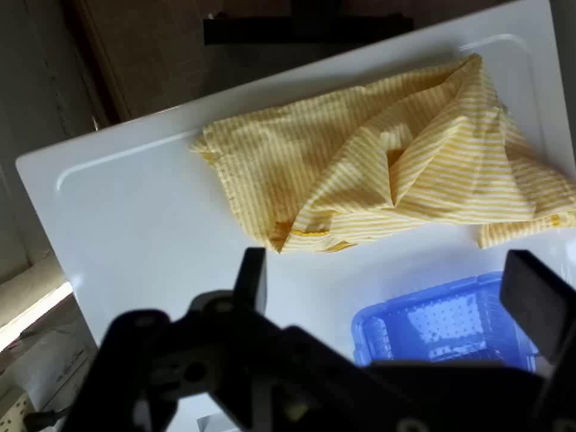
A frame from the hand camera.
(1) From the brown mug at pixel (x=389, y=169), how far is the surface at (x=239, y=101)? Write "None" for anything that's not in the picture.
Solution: None
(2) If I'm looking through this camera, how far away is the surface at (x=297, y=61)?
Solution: 57.3 inches
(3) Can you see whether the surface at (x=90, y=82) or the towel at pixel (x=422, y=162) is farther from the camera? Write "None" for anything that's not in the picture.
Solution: the surface at (x=90, y=82)
